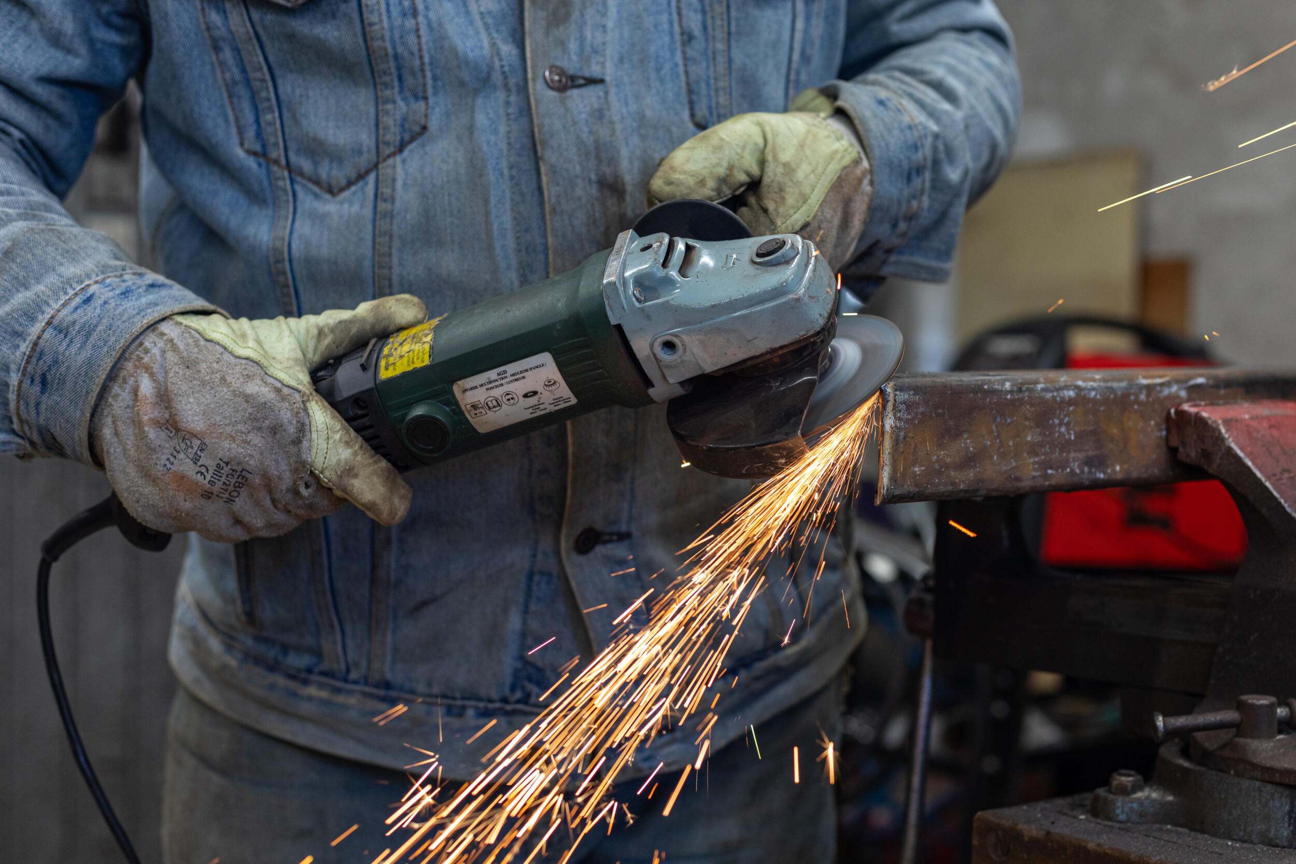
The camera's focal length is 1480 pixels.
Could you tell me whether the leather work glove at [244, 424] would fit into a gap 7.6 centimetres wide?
Nope.
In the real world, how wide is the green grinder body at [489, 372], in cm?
6.0
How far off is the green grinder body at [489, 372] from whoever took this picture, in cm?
64.1
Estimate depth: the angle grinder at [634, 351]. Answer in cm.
62.2
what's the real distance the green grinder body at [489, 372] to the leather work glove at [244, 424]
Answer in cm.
10.8
